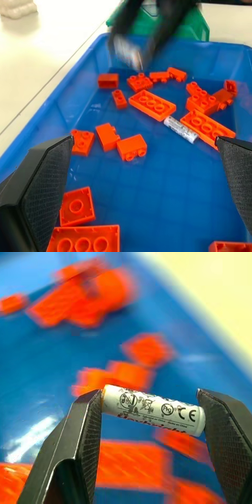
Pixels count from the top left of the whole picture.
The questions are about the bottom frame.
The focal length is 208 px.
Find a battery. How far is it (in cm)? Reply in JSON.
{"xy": [153, 409], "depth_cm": 9.4}
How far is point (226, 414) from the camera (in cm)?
7.2
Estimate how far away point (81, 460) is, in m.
0.061
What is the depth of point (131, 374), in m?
0.179
